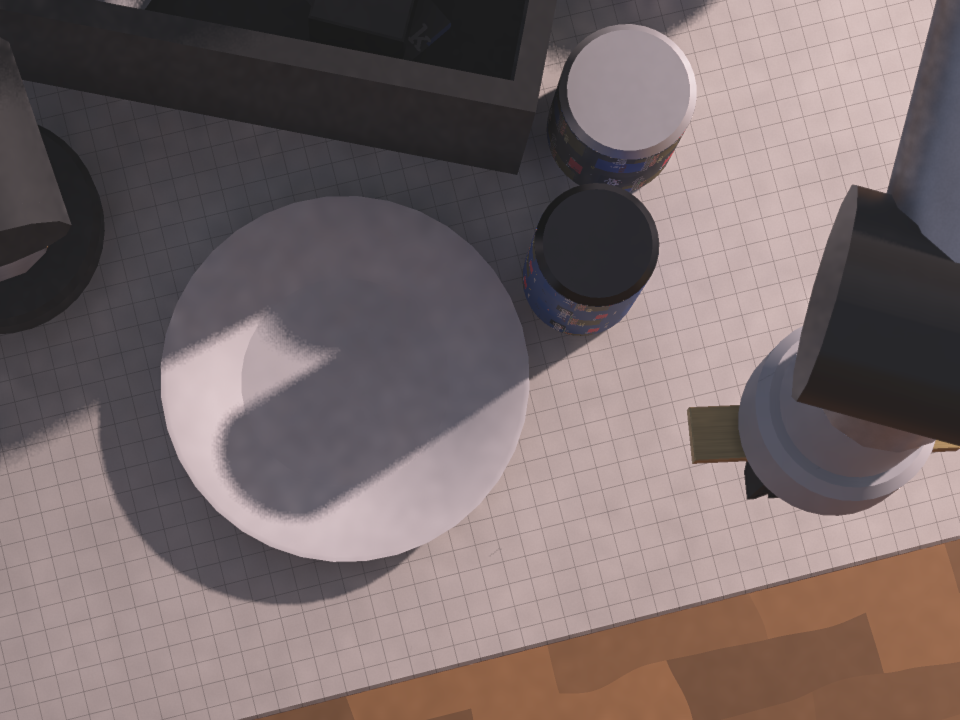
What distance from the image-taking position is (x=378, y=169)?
66.76 inches

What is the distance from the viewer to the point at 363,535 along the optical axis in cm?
165.2

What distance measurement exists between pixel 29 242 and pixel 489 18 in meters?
0.344

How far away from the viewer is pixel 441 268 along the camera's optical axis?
1676mm

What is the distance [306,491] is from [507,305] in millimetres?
153

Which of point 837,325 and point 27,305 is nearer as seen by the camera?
point 837,325

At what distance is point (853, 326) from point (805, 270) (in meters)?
0.669

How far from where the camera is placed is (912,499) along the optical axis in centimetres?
168.5

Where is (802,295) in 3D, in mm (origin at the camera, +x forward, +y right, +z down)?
(1697, 183, -37)

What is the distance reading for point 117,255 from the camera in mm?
1683

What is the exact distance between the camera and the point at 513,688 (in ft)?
7.865

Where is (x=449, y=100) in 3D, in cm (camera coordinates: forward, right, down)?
(154.0, -1.6, -13.4)

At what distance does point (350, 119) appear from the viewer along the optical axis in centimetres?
163.3

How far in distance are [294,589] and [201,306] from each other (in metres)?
0.166

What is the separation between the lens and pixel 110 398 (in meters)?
1.673

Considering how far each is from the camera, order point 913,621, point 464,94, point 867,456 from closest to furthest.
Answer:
point 867,456 → point 464,94 → point 913,621
